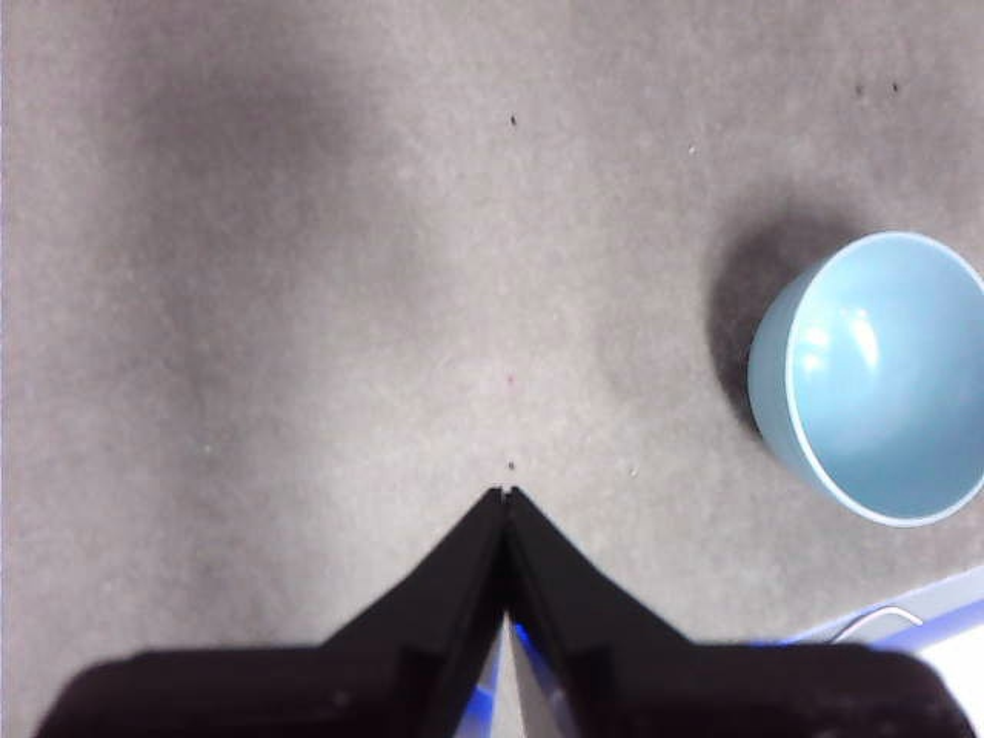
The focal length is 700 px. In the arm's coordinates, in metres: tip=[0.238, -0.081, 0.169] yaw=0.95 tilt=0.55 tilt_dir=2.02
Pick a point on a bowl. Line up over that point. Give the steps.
Bowl: pixel (877, 377)
Where the gripper would land: (391, 490)
Offset right in the image ≈ 0.235 m
Offset up in the image ≈ 0.051 m
Image right, in the arm's axes = (cos(yaw), sin(yaw)) = (cos(0.95), sin(0.95)) = (0.582, 0.813)
Image up, in the arm's axes = (-sin(yaw), cos(yaw)) = (-0.813, 0.582)
Move = offset right * image right + offset up * image up = 0.235 * (0.582, 0.813) + 0.051 * (-0.813, 0.582) = (0.095, 0.221) m
New position = tip + move = (0.238, -0.081) + (0.095, 0.221) = (0.333, 0.140) m
Length of the move = sqrt(0.095^2 + 0.221^2) = 0.241 m
Lined up before moving (within 0.02 m)? 0.241 >= 0.02, so no
